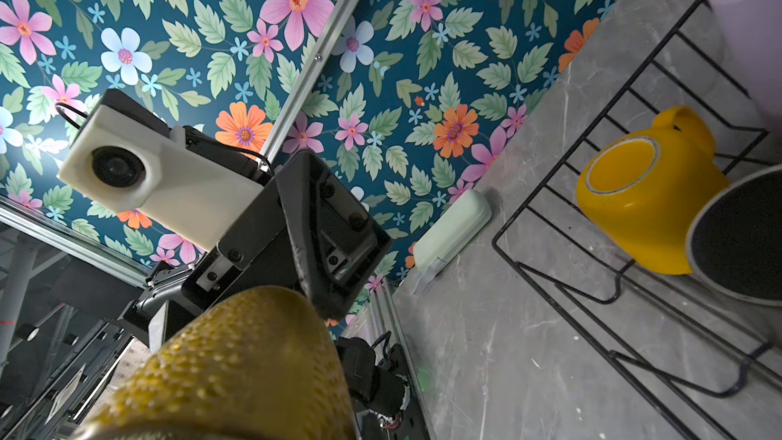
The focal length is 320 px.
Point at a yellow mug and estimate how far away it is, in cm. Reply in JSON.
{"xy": [652, 178], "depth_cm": 22.9}
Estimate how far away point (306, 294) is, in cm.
10.5
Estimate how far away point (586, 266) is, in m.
0.375
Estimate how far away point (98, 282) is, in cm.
82.3
